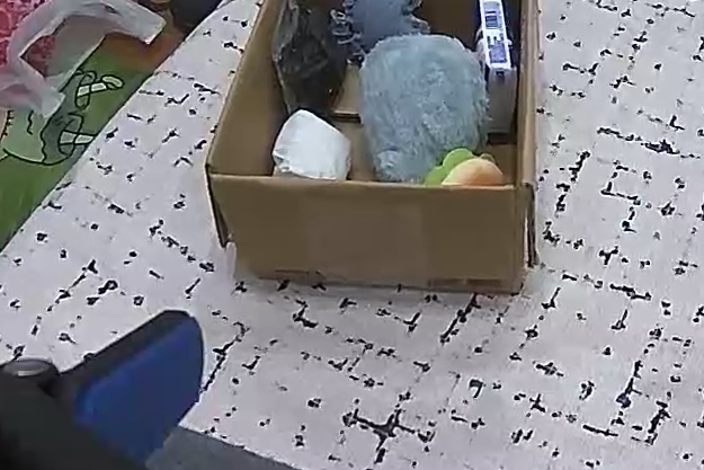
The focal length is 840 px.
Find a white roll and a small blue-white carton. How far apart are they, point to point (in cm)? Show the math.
White roll: pixel (313, 148), depth ~ 46.1 cm
Small blue-white carton: pixel (493, 44), depth ~ 48.4 cm
Offset in the image plane ~ 11.7 cm
Depth offset = 48.4 - 46.1 = 2.3 cm
Distance = sqrt(offset in the image plane**2 + depth offset**2) = sqrt(11.7**2 + 2.3**2) = 11.9 cm
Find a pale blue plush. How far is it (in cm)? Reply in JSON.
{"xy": [424, 106], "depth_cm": 44.2}
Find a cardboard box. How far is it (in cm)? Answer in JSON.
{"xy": [375, 236], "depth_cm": 39.9}
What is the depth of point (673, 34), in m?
0.57
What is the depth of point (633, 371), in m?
0.40
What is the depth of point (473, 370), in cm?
40.3
